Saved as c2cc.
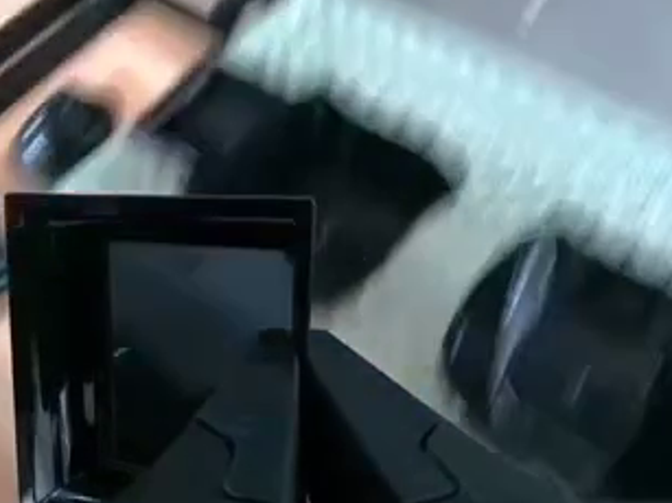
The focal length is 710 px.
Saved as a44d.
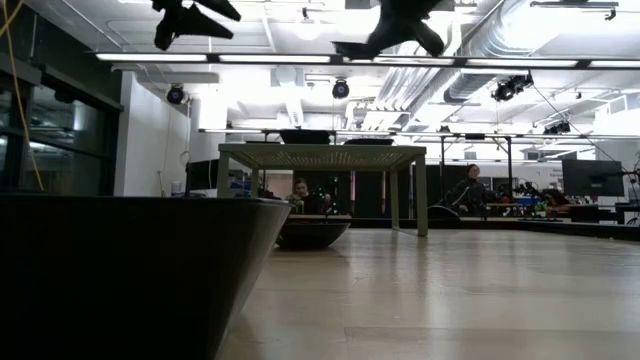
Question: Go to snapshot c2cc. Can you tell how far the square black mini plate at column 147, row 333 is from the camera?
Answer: I'd estimate 5.0 inches.

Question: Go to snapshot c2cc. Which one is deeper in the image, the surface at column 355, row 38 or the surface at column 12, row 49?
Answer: Farther: the surface at column 12, row 49

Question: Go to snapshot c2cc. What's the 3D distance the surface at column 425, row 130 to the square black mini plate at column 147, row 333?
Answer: approx 9.0 inches

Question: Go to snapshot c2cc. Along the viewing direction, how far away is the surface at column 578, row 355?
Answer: That's 10.3 inches.

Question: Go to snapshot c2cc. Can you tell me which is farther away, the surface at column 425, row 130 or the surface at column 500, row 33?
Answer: The surface at column 500, row 33 is further.

